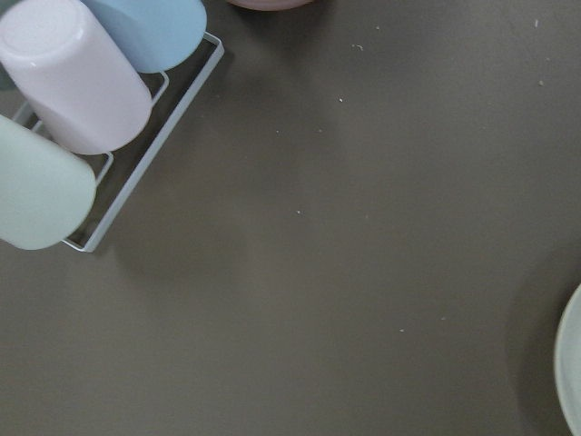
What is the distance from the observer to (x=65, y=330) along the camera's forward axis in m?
0.366

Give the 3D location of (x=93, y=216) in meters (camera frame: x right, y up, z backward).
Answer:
(-0.177, 0.003, -0.379)

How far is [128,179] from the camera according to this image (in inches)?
14.73

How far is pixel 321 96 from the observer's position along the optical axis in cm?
38.9

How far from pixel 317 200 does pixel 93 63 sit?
0.202 m

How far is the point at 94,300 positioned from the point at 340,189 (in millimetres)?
237

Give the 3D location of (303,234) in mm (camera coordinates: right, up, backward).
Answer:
(11, -13, -370)

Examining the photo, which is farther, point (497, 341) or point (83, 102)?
point (497, 341)

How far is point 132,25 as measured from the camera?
277 mm

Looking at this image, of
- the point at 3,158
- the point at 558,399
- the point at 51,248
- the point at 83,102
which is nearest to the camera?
the point at 3,158

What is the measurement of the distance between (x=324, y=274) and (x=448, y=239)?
0.112 metres

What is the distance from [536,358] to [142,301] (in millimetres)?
336

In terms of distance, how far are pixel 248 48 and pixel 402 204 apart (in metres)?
0.206

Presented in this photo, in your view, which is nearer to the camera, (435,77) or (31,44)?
(31,44)

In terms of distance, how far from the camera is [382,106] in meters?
0.385

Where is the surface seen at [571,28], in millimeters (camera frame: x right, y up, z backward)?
(261, 178, -389)

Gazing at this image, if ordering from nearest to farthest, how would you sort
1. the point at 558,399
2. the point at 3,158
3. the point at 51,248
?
the point at 3,158, the point at 558,399, the point at 51,248

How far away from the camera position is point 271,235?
371 millimetres

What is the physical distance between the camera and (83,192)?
28.7cm

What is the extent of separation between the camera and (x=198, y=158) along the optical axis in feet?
1.264

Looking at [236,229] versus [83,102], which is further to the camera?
[236,229]

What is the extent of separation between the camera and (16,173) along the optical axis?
24.4 cm

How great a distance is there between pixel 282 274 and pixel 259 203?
0.217 ft
